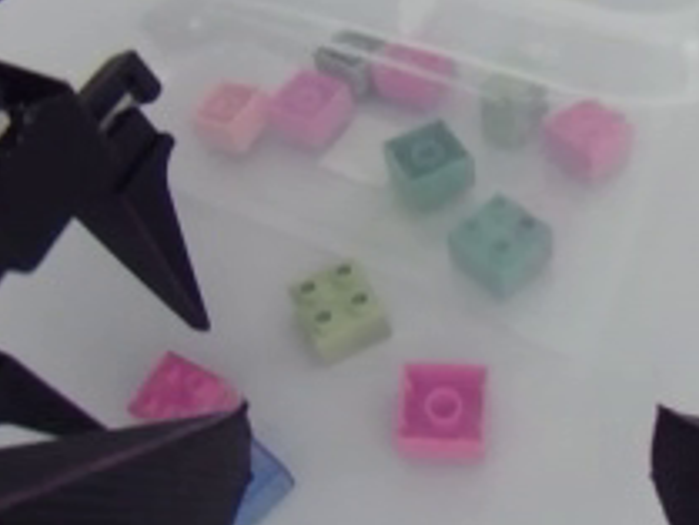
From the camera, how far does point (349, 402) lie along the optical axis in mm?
300

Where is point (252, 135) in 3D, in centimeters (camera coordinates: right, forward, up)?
(-5.1, 38.9, 6.5)

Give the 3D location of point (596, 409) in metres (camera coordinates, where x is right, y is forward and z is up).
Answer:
(0.093, 0.277, -0.057)

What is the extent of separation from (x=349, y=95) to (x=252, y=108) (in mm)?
50

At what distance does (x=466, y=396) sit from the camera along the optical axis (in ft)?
0.900

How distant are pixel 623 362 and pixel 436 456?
84mm

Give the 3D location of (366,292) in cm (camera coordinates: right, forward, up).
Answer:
(0.7, 30.3, -1.2)

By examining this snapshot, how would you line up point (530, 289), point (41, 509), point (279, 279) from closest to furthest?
point (41, 509), point (530, 289), point (279, 279)

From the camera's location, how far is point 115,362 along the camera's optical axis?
33.3cm

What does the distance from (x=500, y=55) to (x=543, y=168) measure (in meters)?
0.206

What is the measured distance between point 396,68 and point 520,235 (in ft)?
0.423

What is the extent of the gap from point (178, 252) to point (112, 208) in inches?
1.38

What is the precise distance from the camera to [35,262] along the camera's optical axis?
0.180 metres

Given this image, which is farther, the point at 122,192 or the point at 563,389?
the point at 563,389

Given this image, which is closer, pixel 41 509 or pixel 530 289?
pixel 41 509

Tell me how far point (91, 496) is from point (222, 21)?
0.453 m

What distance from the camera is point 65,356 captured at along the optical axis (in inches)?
13.37

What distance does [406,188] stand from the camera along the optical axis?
0.344 m

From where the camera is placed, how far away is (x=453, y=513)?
0.265 metres

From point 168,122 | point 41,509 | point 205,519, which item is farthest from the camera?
point 168,122

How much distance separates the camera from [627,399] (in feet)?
0.907

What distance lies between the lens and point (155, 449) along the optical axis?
7.9 centimetres
